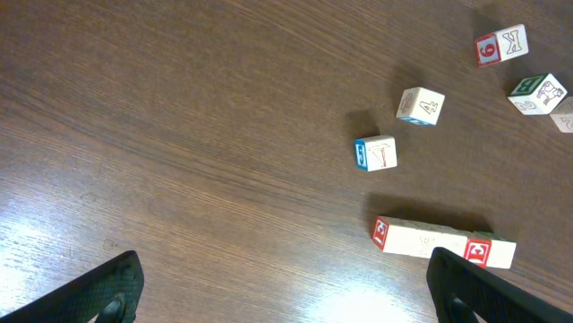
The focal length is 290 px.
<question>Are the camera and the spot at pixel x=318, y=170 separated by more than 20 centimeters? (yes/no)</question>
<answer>yes</answer>
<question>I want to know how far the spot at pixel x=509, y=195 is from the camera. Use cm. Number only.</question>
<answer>34.1</answer>
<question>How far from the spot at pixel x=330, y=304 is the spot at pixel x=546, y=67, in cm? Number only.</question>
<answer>36.4</answer>
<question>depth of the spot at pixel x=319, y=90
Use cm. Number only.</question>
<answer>29.9</answer>
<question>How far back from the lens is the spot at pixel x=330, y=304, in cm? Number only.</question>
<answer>33.1</answer>
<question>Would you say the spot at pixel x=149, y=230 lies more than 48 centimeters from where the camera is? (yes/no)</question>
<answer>no</answer>
